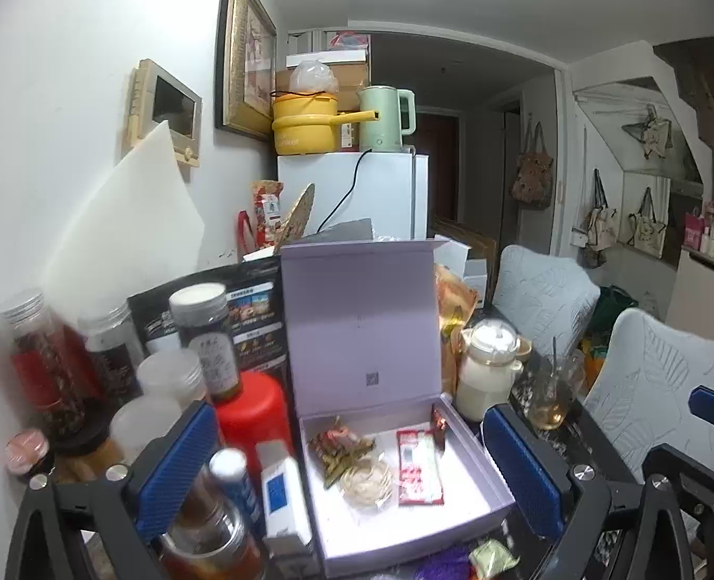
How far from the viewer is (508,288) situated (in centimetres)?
93.0

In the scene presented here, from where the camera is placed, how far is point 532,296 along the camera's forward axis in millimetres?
819

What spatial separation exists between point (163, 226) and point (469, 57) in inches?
86.37

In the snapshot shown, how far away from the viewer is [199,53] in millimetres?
504

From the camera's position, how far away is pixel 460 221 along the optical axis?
384.5 cm

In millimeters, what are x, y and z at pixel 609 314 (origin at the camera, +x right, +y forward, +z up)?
(1636, 1606, -126)

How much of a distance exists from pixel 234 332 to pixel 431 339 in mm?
280

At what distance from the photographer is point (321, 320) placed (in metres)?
0.43

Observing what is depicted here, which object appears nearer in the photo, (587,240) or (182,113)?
(182,113)

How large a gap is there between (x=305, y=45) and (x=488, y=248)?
1.37 m

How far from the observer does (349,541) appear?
28.6 centimetres

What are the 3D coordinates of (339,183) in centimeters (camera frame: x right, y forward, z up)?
(-5.6, 103.2, 35.4)

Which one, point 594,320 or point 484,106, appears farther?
point 484,106

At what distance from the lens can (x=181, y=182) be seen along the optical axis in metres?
0.49

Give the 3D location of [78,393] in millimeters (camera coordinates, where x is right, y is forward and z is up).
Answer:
(-307, 243, -108)

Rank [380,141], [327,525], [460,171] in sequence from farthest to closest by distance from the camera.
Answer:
[460,171] > [380,141] > [327,525]

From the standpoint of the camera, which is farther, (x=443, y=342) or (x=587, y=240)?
(x=587, y=240)

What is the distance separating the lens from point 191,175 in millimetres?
573

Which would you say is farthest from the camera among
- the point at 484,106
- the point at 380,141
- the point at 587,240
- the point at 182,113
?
the point at 484,106

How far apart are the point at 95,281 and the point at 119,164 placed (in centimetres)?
16.4

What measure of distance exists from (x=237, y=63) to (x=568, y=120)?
1.91 metres

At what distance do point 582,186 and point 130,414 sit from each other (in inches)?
91.08

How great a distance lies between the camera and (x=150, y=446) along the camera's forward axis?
7.0cm
